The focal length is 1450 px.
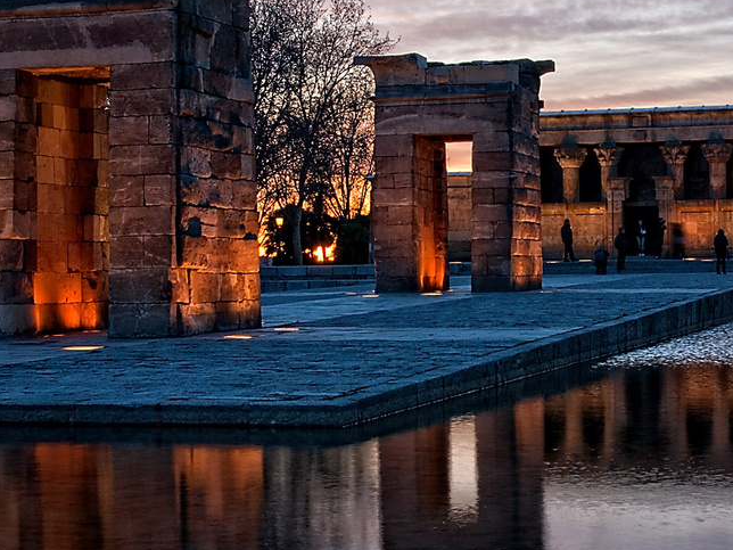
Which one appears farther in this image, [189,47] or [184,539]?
[189,47]

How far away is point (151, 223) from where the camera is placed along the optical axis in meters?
18.8

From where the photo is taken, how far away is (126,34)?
18852 mm

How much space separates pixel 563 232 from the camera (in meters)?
62.8

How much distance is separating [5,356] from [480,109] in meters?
17.3

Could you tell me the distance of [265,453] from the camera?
948cm

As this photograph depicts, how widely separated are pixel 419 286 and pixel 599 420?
21.2 m

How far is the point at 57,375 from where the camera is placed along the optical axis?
1373 centimetres

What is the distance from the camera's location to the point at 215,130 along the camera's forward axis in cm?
1968

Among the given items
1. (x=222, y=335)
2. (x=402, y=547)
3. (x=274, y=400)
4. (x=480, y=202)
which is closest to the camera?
(x=402, y=547)

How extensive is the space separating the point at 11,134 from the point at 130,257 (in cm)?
231

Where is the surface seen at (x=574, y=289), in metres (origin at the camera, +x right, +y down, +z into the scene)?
(4.85, 0.35, 33.66)

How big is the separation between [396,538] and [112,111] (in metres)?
13.2

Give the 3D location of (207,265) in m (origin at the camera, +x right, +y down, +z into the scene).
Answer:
(-2.10, -0.12, 19.51)

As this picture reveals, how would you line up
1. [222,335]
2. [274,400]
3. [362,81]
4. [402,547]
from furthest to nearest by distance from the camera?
[362,81]
[222,335]
[274,400]
[402,547]

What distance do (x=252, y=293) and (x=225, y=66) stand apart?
321 centimetres

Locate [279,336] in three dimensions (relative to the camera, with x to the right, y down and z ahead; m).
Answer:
(-1.09, 0.77, 18.43)

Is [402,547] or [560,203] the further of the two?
[560,203]

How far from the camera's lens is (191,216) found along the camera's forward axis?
62.5 feet

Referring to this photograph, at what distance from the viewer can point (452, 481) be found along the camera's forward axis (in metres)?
8.31

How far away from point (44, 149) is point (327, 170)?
38943 millimetres

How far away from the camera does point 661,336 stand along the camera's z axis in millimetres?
22045

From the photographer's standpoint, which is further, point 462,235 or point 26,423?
point 462,235
